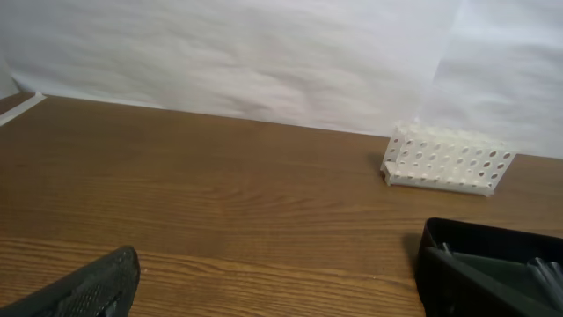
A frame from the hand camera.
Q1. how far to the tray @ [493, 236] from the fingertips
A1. 36.8 cm

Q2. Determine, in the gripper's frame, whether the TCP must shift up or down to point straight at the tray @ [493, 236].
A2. down

